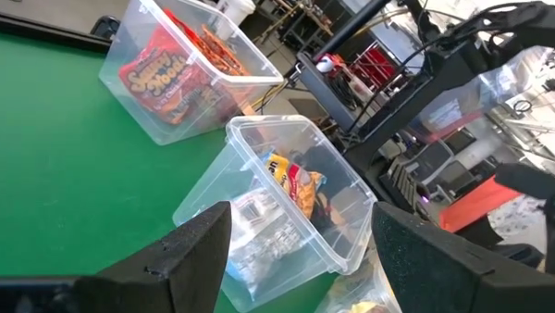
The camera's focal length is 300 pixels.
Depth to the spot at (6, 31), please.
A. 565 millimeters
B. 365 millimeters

B.

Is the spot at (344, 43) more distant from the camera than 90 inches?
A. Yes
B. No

B.

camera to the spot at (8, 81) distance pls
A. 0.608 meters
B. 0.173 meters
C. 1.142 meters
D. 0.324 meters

D.

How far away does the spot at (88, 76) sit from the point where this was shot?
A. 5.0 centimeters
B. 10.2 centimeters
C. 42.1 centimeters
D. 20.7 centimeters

C.

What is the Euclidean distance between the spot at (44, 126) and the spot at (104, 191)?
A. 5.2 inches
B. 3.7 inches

B.

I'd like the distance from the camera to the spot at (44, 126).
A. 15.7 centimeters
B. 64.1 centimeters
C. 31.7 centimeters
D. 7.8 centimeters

C.

